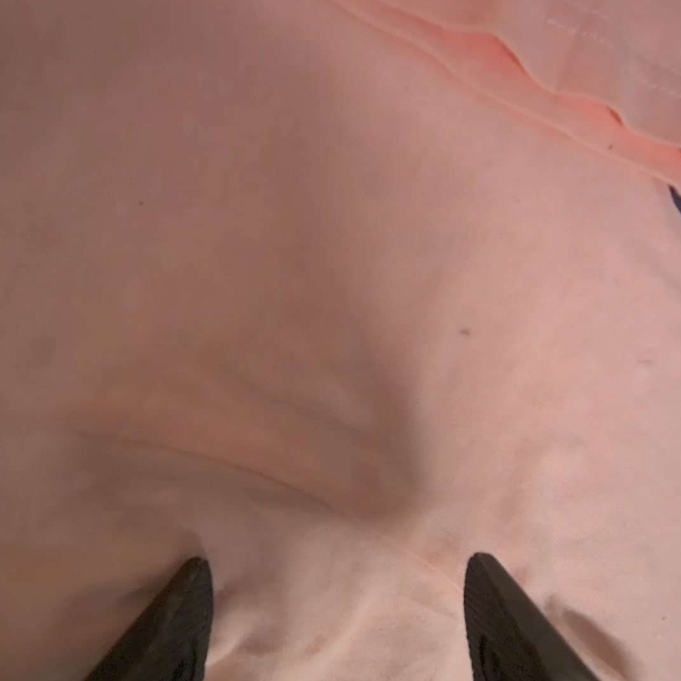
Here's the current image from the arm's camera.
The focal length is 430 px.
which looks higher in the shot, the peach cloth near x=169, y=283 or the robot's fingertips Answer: the peach cloth near x=169, y=283
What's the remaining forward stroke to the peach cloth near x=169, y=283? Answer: 2.0 centimeters
